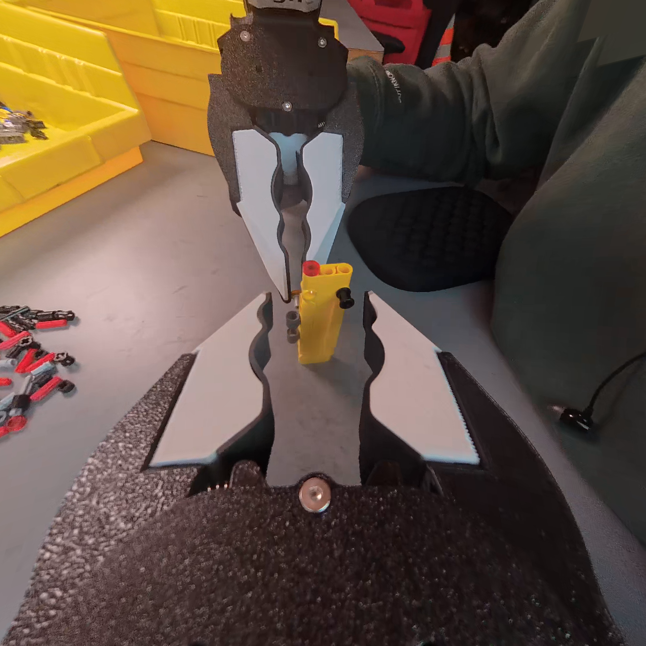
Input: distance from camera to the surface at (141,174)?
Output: approx. 299 mm
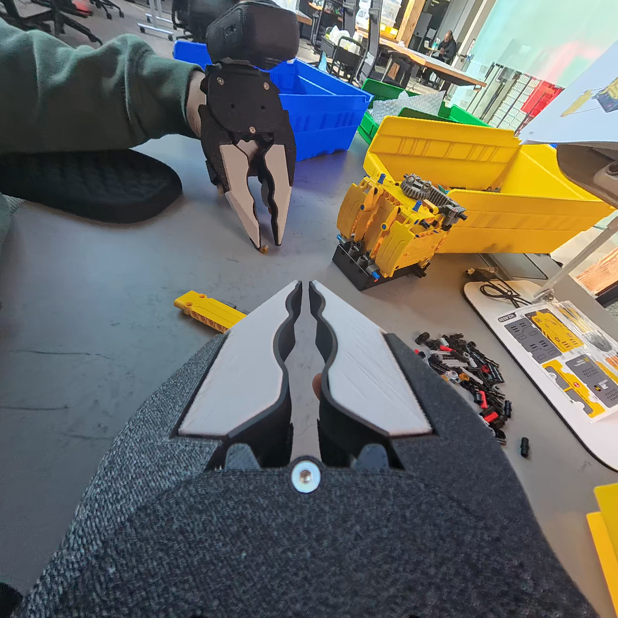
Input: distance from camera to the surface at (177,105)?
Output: approx. 267 mm
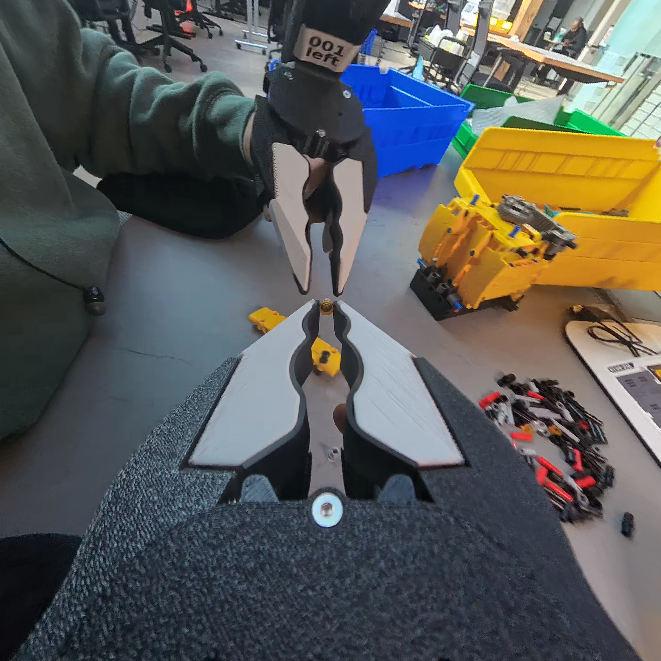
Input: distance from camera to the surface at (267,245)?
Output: approx. 315 mm
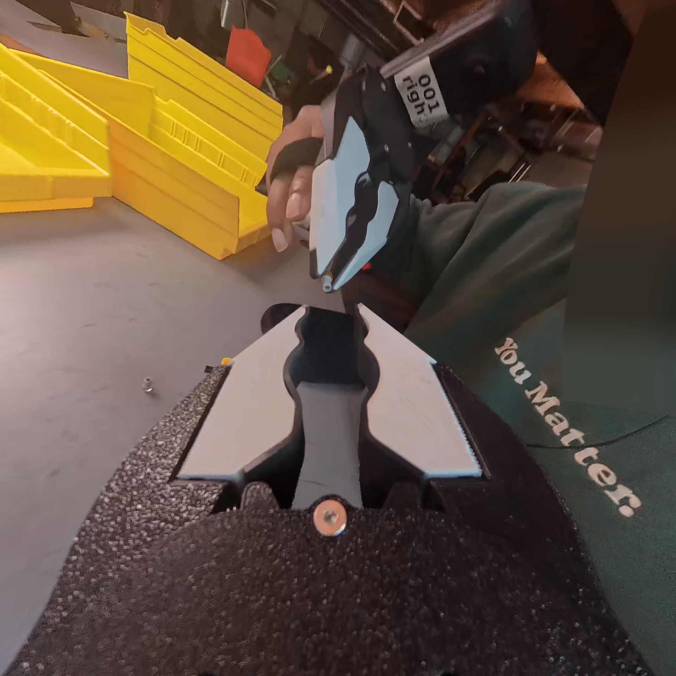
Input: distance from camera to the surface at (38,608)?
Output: approx. 137 mm
